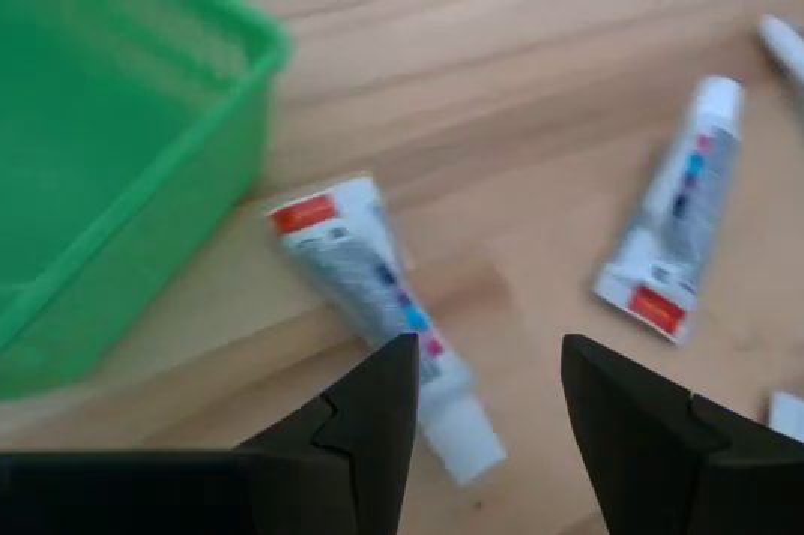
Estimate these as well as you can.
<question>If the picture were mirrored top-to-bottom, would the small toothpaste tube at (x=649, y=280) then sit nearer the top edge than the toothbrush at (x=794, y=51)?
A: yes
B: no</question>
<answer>A</answer>
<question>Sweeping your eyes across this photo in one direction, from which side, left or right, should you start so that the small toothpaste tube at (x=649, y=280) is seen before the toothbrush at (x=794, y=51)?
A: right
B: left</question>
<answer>B</answer>
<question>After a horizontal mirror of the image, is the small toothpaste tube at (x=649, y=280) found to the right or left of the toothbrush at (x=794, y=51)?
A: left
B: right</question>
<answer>B</answer>
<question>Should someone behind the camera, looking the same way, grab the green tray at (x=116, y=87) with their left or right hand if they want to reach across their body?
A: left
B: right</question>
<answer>B</answer>
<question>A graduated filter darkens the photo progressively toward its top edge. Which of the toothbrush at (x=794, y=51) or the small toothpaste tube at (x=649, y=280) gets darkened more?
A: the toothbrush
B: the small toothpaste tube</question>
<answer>A</answer>
